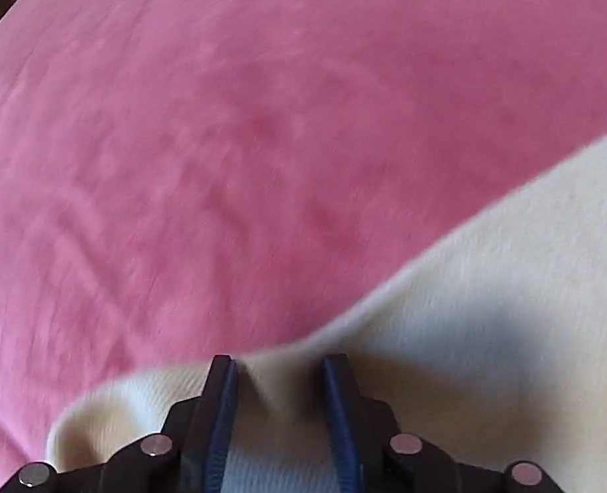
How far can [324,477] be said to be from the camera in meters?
0.10

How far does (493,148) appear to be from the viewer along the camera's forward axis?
0.12 metres

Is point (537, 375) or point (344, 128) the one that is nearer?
point (537, 375)

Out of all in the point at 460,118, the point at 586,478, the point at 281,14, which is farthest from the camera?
the point at 281,14

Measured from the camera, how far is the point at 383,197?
0.12 metres

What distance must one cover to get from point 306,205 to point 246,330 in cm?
4.3

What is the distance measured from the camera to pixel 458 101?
0.13 meters

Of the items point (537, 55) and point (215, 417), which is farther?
point (537, 55)

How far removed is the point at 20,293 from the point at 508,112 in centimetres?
20.8

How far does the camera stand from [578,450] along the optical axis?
0.290 ft

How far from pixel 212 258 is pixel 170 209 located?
2.7cm

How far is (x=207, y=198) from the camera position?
0.14m

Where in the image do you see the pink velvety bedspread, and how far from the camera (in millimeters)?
(252, 62), 166 millimeters

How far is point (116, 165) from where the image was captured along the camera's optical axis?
0.517 feet

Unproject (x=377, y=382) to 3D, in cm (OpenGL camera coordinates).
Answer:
(2.1, -3.8, -11.1)

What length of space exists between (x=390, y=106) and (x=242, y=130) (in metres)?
0.06

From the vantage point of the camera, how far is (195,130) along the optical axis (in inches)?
6.04

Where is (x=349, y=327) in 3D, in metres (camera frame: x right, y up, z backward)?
(0.013, -0.023, -0.113)
